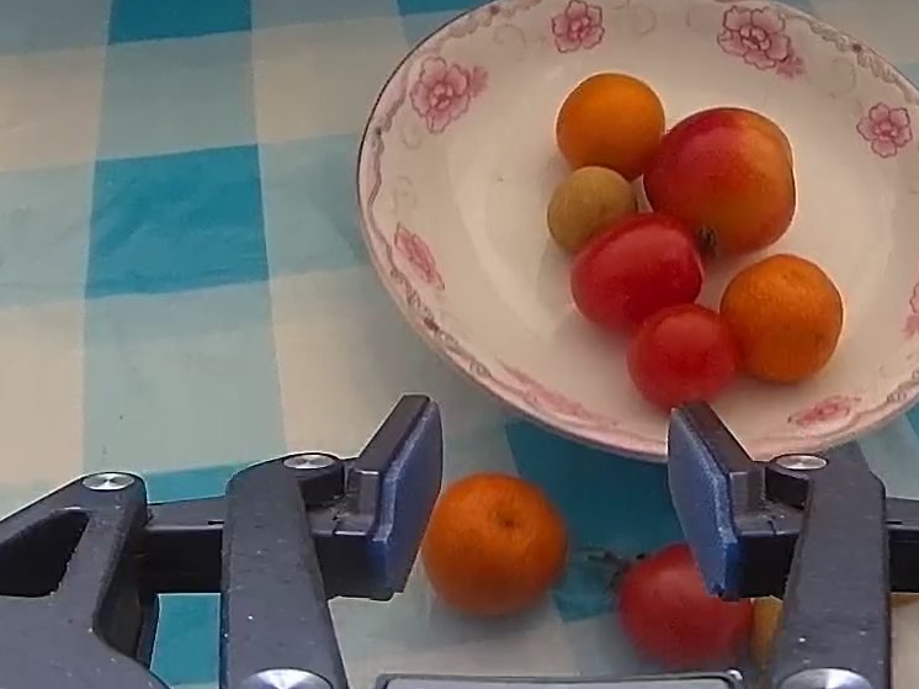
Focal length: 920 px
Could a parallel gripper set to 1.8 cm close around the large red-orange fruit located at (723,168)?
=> no
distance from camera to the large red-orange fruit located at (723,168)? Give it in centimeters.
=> 24.9 cm
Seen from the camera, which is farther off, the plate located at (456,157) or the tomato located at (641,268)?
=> the plate
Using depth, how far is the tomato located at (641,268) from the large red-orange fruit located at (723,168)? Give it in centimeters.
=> 3.7 cm
